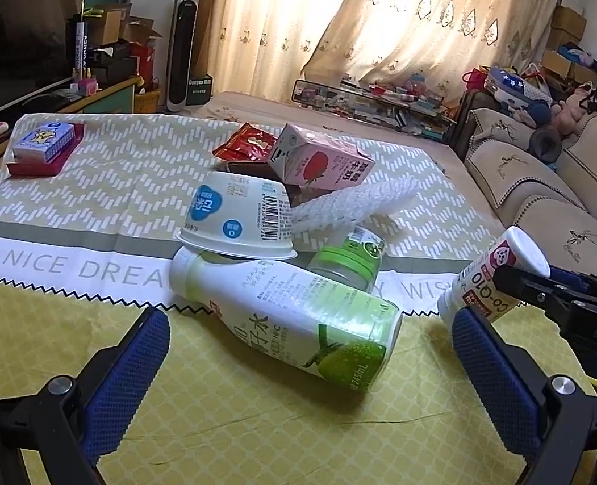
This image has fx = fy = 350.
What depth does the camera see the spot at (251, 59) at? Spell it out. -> two hundred fifty-five centimetres
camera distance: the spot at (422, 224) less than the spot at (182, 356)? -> no
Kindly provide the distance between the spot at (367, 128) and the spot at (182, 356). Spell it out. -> two hundred thirty-five centimetres
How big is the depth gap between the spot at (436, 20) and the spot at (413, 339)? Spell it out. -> one hundred ninety-six centimetres
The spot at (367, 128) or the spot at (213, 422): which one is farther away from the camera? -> the spot at (367, 128)
